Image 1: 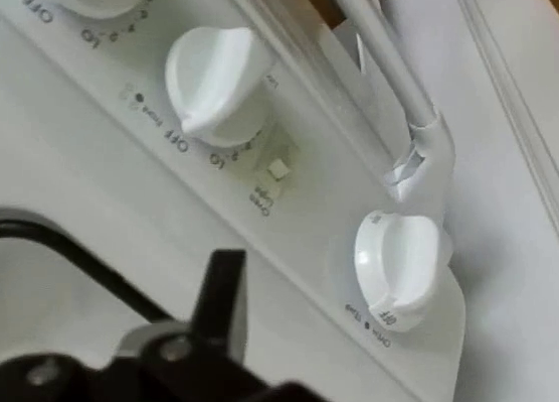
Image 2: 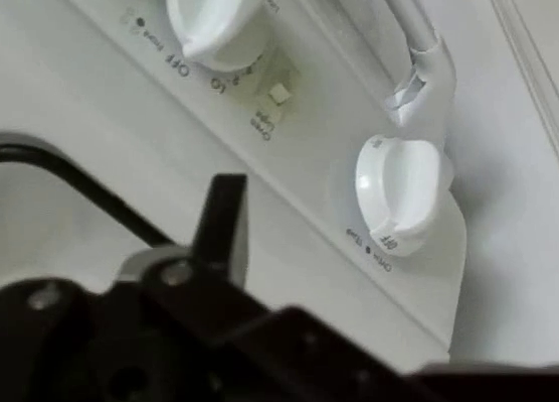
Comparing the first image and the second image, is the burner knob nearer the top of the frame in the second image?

Yes

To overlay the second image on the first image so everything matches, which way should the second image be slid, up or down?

Down

